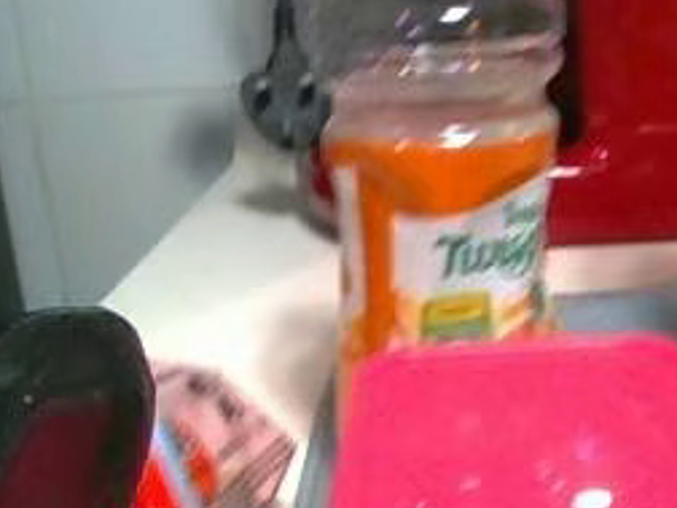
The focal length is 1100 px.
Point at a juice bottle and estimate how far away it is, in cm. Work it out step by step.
Position in the image: (433, 14)
Edge pixels: (310, 48), (560, 48)
Size in pixels = 560 - 310 = 250 px
Real size ~ 5.6 cm
Depth = focal length * real size / size in pixels = 1100 * 5.6 / 250 = 24.6 cm
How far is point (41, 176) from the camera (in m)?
0.722
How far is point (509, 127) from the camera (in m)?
0.244
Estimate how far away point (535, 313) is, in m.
0.262
